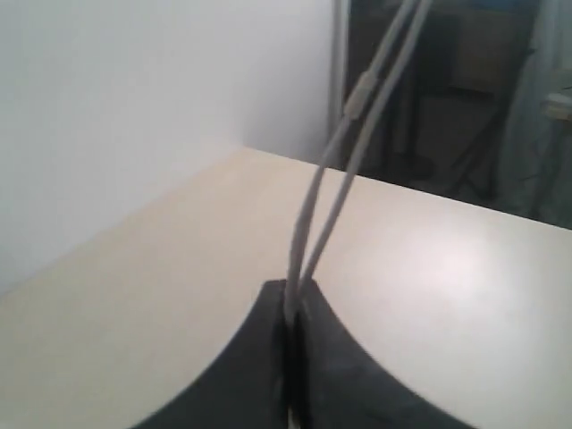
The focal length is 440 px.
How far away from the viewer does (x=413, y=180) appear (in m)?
2.501

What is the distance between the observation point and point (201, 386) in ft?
0.230

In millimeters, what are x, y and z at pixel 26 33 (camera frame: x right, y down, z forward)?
(-286, -179, 493)

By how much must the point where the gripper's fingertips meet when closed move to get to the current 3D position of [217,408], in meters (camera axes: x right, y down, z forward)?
(-0.011, -0.002, -0.057)

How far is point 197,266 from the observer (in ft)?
2.062

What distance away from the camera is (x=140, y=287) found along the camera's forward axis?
1.938 feet

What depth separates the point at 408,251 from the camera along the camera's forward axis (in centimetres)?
67.9

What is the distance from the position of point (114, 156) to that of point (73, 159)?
7.0 cm

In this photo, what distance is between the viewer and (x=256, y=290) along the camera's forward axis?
59.0cm

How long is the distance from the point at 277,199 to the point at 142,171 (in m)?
0.238

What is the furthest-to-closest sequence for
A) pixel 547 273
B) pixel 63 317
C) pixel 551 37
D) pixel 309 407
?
pixel 551 37 > pixel 547 273 > pixel 63 317 > pixel 309 407

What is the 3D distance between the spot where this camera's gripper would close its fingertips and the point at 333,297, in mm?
480

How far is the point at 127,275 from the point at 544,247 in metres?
0.637

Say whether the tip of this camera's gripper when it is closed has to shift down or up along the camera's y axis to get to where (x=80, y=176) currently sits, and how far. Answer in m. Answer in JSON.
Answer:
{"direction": "up", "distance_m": 0.057}

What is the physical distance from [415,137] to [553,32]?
3.350 ft

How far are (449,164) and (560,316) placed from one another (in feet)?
7.331

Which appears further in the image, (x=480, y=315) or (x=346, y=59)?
(x=346, y=59)

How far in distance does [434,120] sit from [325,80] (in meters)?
2.318

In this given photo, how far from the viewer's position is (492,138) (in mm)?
2208

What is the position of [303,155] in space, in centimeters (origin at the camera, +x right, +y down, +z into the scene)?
(5.7, -11.6, 129.2)

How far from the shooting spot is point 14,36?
48.4 cm

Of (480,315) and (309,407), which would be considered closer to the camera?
(309,407)

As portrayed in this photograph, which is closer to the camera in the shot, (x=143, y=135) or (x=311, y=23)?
(x=143, y=135)

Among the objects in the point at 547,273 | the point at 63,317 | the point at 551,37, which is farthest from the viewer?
the point at 551,37

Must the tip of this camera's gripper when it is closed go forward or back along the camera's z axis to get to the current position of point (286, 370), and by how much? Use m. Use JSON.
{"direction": "back", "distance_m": 0.026}

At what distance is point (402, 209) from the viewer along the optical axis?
0.791 meters

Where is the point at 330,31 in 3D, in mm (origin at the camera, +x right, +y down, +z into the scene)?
(125, -444, 1205)
